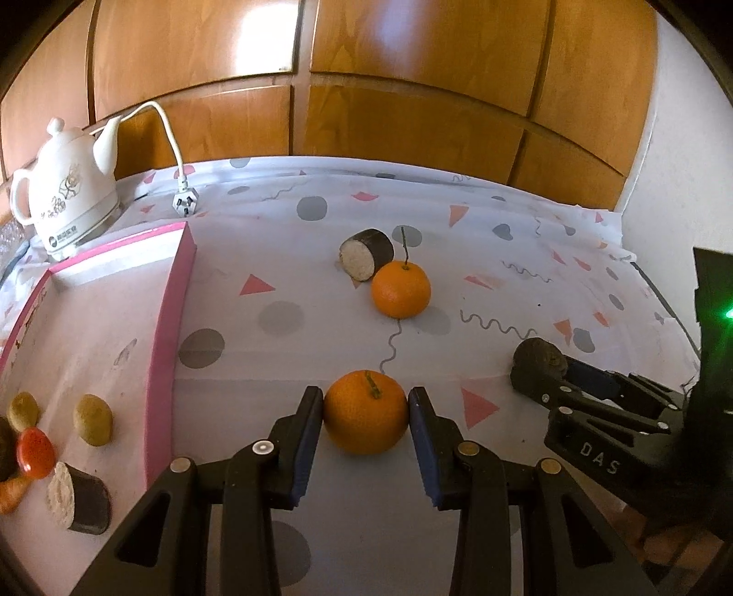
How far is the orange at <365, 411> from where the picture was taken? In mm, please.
105 millimeters

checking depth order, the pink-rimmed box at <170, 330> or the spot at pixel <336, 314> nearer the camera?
the pink-rimmed box at <170, 330>

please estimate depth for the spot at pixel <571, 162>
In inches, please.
15.3 inches

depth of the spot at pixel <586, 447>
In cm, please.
7.6 centimeters

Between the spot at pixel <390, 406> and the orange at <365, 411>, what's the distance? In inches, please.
0.4 inches

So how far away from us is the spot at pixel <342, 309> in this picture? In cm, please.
19.0 centimeters

